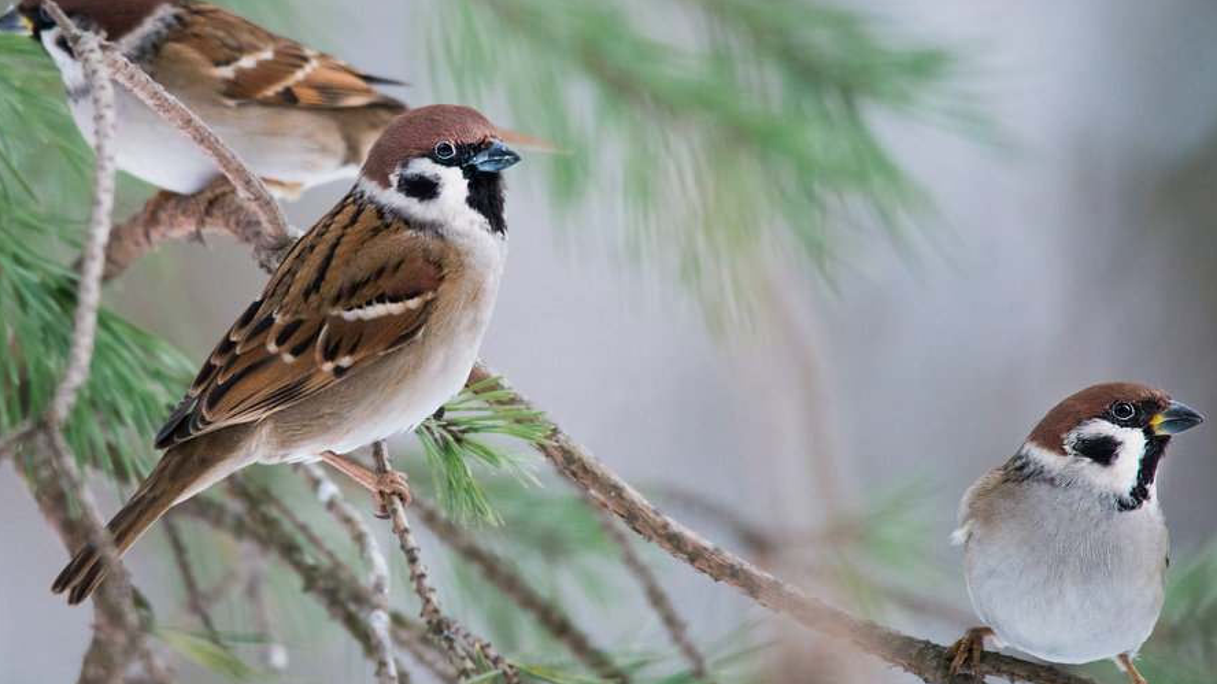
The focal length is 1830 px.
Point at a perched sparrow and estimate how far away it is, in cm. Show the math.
Position in the image: (344, 324)
Edges: (78, 601), (507, 145)
Apparent size = √((507 - 78)² + (601 - 145)²) = 626 px
True size ≈ 13.3 cm
Depth = focal length × true size / apparent size = 1830 × 13.3 / 626 = 38.9 cm
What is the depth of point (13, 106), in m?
0.421
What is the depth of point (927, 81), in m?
0.583
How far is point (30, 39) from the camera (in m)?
0.446
